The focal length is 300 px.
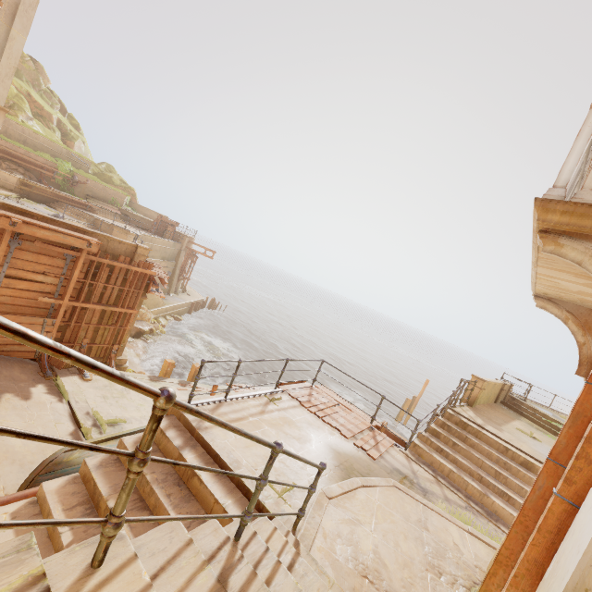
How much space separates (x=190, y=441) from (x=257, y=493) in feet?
10.1

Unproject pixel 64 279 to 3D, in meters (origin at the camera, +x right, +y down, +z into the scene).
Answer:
(-8.39, -0.59, 10.72)

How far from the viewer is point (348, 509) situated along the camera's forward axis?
15.5 feet

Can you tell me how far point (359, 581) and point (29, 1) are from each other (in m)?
27.1

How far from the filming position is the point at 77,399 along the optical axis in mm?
9805

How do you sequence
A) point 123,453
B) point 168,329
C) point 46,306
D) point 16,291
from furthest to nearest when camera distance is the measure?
point 168,329 → point 46,306 → point 16,291 → point 123,453

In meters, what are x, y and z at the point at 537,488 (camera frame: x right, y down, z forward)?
(3.10, 2.47, 3.79)

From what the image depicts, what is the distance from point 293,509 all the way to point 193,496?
154 centimetres

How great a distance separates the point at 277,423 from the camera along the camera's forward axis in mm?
6738

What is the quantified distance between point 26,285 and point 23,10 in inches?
657

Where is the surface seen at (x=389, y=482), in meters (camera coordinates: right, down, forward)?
(1.89, 3.75, 5.95)

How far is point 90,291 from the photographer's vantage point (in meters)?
11.6

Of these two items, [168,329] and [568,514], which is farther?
[168,329]

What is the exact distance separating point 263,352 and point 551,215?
34967 mm

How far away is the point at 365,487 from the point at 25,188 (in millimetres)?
26791

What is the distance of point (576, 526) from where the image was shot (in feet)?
7.52

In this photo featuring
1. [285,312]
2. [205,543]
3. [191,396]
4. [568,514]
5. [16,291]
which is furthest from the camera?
[285,312]

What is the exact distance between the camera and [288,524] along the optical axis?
4.00 meters

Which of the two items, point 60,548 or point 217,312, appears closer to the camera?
point 60,548

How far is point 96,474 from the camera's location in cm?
449

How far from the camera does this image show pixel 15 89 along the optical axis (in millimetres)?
27109

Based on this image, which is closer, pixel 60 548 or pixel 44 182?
pixel 60 548

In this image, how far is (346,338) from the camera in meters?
79.1
